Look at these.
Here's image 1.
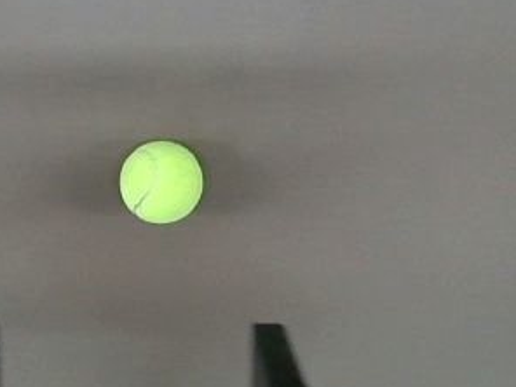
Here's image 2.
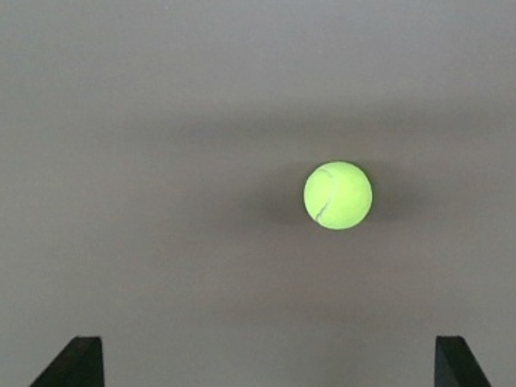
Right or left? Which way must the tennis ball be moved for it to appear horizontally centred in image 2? Left
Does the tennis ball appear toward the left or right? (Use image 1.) Left
